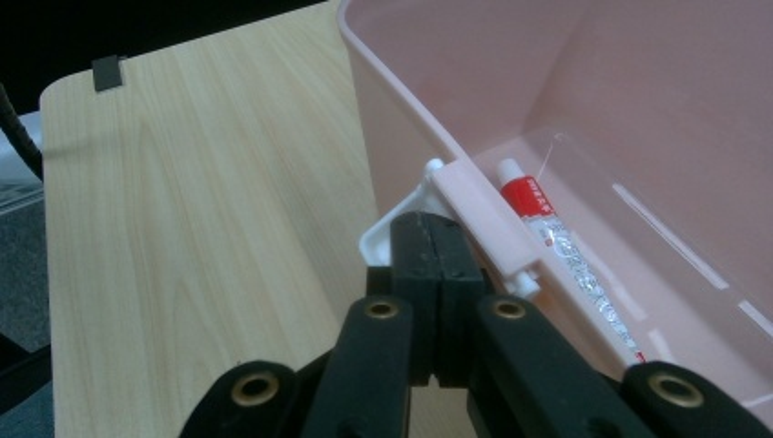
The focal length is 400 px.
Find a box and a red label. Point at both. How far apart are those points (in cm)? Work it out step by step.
Box: at (613, 92), depth ≈ 22.9 cm
Red label: at (524, 196), depth ≈ 22.4 cm
Gap across the image ≈ 8.2 cm
Depth gap = 22.9 - 22.4 = 0.5 cm
Distance = sqrt(gap across the image^2 + depth gap^2) = sqrt(8.2^2 + 0.5^2) = 8.2 cm
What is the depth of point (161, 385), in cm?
19.2
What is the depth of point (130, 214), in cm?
25.0
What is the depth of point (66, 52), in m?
0.549
